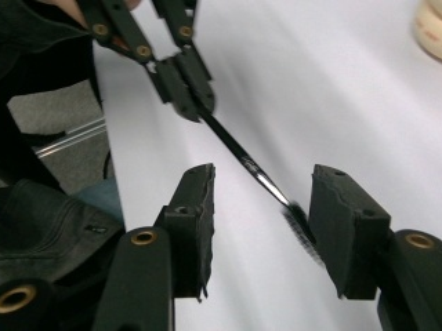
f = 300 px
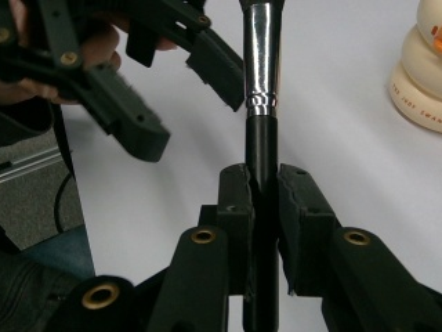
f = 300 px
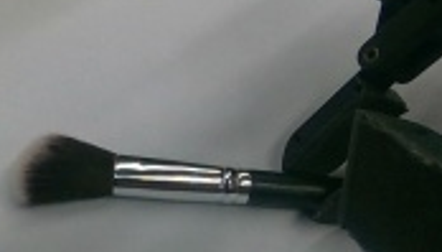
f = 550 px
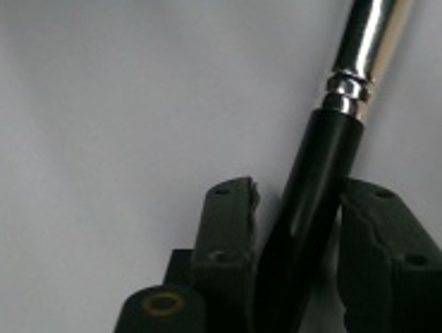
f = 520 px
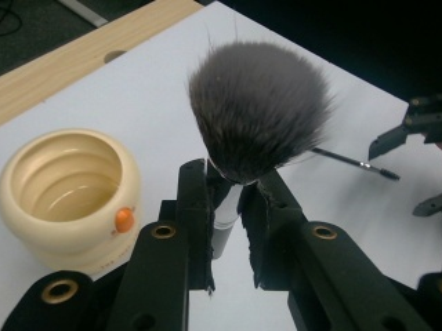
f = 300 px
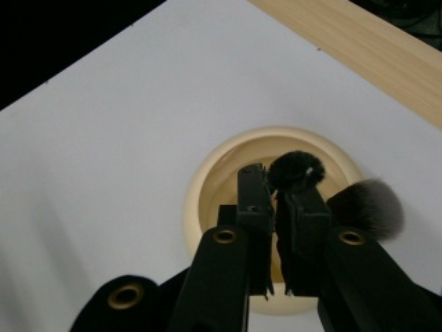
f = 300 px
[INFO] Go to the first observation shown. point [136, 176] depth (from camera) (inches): 10.3
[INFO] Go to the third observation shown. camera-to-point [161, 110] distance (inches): 8.7
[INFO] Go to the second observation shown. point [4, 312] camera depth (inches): 10.7
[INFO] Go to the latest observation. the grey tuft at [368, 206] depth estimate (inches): 4.7
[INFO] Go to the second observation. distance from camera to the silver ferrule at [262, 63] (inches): 3.7
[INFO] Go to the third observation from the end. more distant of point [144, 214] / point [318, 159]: point [144, 214]
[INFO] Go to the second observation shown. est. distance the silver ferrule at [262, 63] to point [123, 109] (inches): 2.0
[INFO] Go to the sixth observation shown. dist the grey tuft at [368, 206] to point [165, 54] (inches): 12.1
